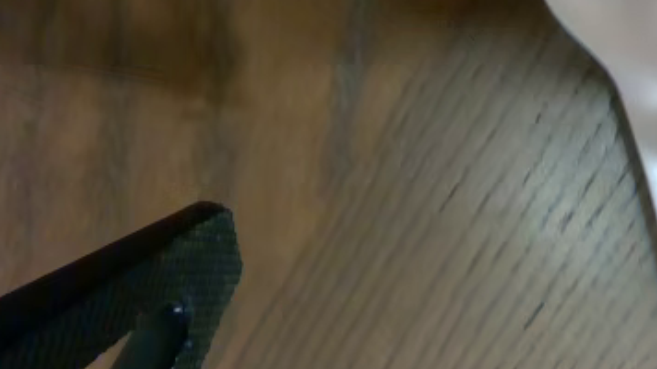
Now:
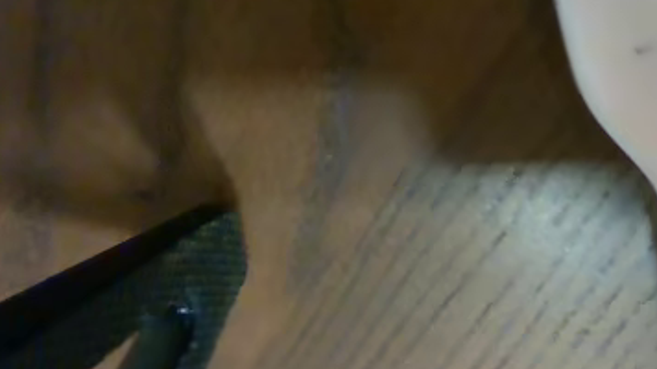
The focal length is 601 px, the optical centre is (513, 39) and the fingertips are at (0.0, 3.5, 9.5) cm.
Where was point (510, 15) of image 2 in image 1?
out of view
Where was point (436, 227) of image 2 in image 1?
[439, 128]
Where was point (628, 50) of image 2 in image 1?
out of view
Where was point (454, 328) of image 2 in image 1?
[460, 217]
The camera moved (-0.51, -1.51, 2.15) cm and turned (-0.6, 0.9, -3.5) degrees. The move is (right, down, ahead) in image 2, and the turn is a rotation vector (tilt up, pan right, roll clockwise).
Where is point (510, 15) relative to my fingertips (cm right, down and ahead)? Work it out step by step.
In image 1: out of view, so can't triangulate
Depth by eye ~ 8.4 cm
Right of the camera = (x - centre x) * depth / focal length = (510 - 513) * 8.4 / 601 = 0.0 cm
Down from the camera = (y - centre y) * depth / focal length = (15 - 39) * 8.4 / 601 = -0.3 cm
Offset = (right, down, depth) - fingertips = (0.0, -0.3, 8.4) - (0.0, 3.5, 9.5) = (0.0, -3.8, -1.1) cm
If I closed now, would that point be between the fingertips? no
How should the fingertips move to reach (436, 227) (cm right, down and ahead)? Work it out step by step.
In image 1: (439, 128)
Lens distortion: small
Corrected for the turn = (439, 128) rotated by (0.6, -0.9, 3.5) degrees = (424, 117)
Parallax in y = 117 - 227 = -110 px
Pixels from centre = 117 - 39 = 78 px
Depth = (focal length * move down - pixels from centre * move ahead) / parallax = (601 * (-1.51) - 78 * 2.15) / (-110) = (-907.51 - 167.7) / (-110) = -1075.21 / (-110) = 9.8 cm
Right of the camera = (x - centre x) * depth / focal length = (436 - 513) * 9.8 / 601 = -1.3 cm
Down from the camera = (y - centre y) * depth / focal length = (227 - 39) * 9.8 / 601 = 3.1 cm
Offset = (right, down, depth) - fingertips = (-1.3, 3.1, 9.8) - (0.0, 3.5, 9.5) = (-1.3, -0.4, 0.3) cm
If I closed now, would that point be between the fingertips? yes
